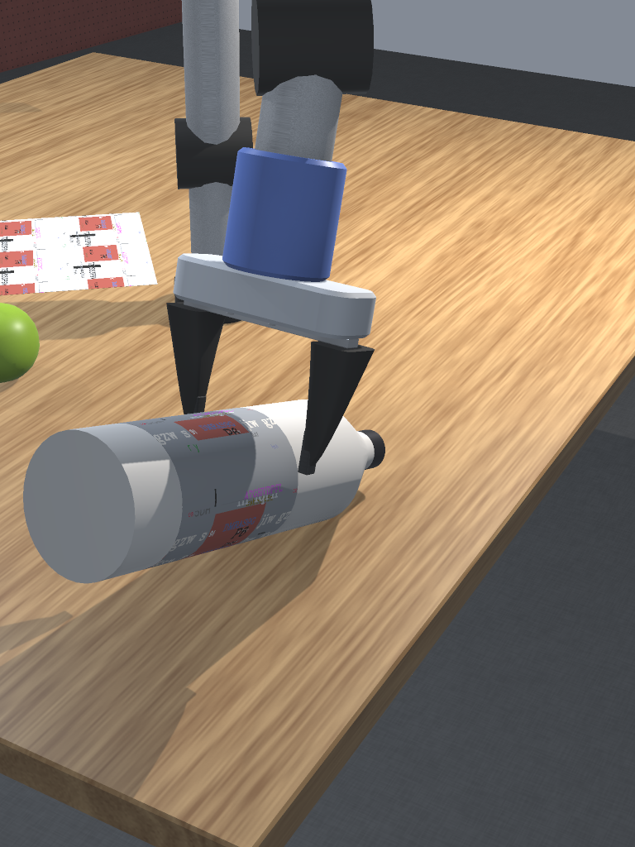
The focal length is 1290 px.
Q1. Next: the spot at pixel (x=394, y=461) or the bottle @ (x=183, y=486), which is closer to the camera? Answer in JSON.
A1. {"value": "bottle @ (x=183, y=486)"}

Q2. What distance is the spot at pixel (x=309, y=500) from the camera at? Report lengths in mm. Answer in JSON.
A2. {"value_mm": 849}

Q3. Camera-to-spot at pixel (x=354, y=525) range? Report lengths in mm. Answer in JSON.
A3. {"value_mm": 942}

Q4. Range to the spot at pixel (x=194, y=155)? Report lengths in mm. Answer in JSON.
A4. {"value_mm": 1158}

